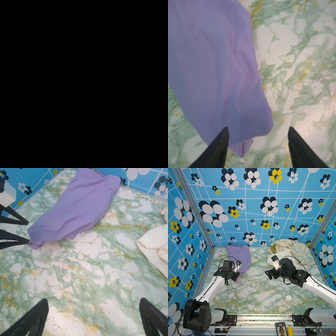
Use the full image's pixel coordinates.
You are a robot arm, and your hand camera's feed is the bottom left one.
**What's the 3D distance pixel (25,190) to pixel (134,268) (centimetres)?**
71.3 centimetres

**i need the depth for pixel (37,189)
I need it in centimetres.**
63.4 centimetres

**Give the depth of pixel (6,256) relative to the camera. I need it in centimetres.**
42.5 centimetres

